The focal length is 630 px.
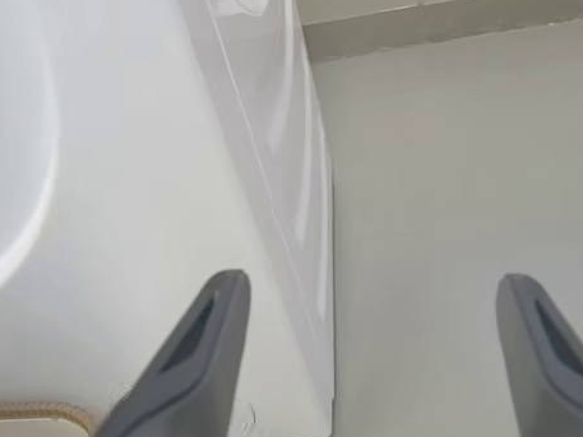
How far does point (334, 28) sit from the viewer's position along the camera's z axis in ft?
3.28

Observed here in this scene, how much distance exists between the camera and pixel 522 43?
95.6 cm

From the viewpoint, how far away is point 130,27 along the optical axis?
11.18 inches

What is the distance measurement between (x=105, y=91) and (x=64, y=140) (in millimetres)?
40

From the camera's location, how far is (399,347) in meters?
0.58

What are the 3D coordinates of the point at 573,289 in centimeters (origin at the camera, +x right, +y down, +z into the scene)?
(26.5, 6.8, 58.0)

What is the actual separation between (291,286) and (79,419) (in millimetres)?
172

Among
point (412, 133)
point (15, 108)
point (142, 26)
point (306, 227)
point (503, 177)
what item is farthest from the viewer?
point (412, 133)

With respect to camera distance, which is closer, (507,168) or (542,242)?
(542,242)

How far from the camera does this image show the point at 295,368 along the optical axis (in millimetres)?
448

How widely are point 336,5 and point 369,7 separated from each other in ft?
0.19

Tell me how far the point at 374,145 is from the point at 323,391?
427mm

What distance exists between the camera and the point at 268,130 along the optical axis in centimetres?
41.7

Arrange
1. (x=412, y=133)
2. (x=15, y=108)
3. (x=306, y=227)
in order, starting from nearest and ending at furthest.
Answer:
(x=15, y=108) < (x=306, y=227) < (x=412, y=133)

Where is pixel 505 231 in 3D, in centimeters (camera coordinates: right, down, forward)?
(22.7, 1.4, 65.8)

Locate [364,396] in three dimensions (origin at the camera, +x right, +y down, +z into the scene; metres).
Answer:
(0.063, 0.154, 0.553)

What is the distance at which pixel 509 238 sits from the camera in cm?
65.2

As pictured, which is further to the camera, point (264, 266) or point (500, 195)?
point (500, 195)

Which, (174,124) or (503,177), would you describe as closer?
(174,124)

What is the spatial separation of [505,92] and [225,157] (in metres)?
0.65

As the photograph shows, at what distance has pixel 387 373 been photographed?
0.56 meters

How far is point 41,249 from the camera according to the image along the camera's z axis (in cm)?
37.9

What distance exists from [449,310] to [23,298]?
37.0 centimetres
